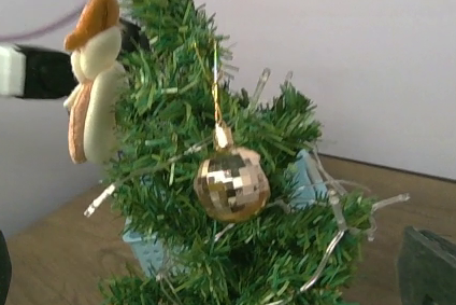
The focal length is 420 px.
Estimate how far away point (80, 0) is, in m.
0.932
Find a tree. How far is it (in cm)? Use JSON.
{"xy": [247, 265], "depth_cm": 25.0}
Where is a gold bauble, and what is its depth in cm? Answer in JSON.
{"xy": [231, 183], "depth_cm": 19.6}
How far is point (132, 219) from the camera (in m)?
0.260
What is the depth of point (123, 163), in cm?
28.7
